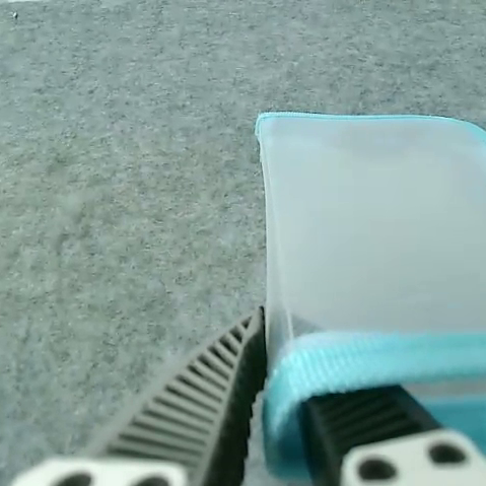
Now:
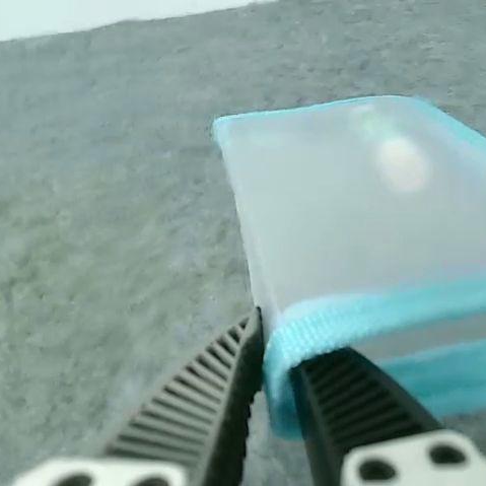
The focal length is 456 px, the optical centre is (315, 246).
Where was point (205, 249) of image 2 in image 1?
[256, 230]
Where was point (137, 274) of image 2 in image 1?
[187, 246]
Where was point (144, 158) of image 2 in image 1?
[203, 132]
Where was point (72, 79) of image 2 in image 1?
[139, 44]
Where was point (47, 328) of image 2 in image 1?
[94, 286]
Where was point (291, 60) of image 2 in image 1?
[358, 51]
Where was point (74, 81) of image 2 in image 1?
[141, 46]
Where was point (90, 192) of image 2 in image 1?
[148, 158]
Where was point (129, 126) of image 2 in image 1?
[191, 98]
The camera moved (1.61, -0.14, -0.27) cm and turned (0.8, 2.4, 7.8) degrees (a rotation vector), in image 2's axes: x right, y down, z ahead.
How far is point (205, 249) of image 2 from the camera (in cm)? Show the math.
In image 1: (256, 230)
Lens distortion: small
With the camera's turn undone = (256, 230) rotated by (-0.8, -2.4, -7.8) degrees = (235, 246)
Parallax in x = 235 - 205 = 30 px
Pixels from centre = 235 - 315 = -80 px
Depth = (focal length * move right - pixels from centre * move ahead) / parallax = (456 * 1.61 - (-80) * (-0.27)) / 30 = (734.16 - 21.6) / 30 = 712.56 / 30 = 23.8 cm
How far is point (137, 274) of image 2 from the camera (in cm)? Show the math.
In image 1: (187, 246)
Lens distortion: small
With the camera's turn undone = (187, 246) rotated by (-0.8, -2.4, -7.8) degrees = (168, 271)
Parallax in x = 168 - 137 = 31 px
Pixels from centre = 168 - 315 = -147 px
Depth = (focal length * move right - pixels from centre * move ahead) / parallax = (456 * 1.61 - (-147) * (-0.27)) / 31 = (734.16 - 39.69) / 31 = 694.47 / 31 = 22.4 cm
